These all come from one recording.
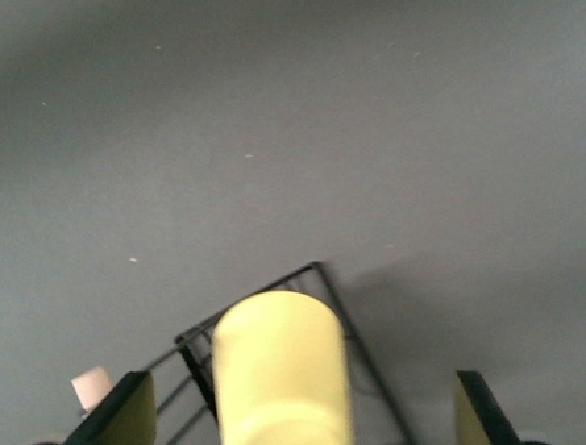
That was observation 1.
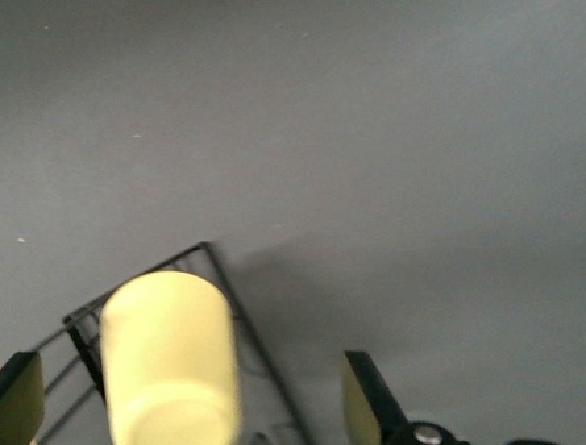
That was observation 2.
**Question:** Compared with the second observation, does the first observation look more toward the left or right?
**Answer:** left

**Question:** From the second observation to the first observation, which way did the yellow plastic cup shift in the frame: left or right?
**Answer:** right

